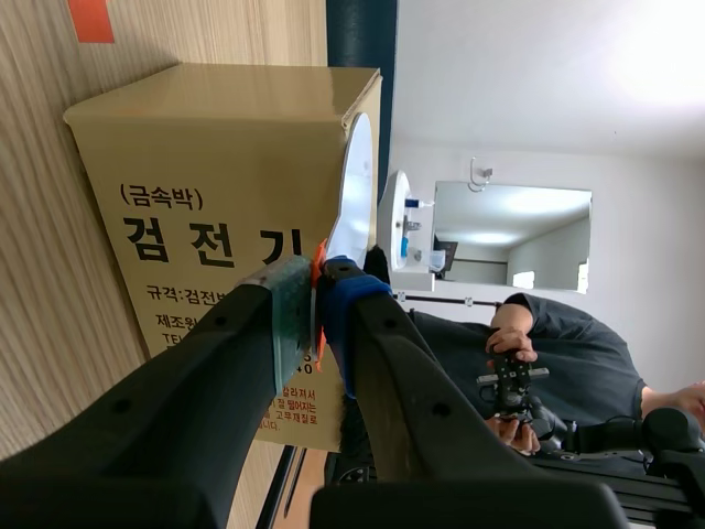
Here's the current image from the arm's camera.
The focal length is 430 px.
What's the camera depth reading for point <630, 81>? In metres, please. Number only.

1.76

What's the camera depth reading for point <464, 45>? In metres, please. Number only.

1.67

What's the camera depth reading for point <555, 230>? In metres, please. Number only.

2.80

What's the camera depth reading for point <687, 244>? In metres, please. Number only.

2.37

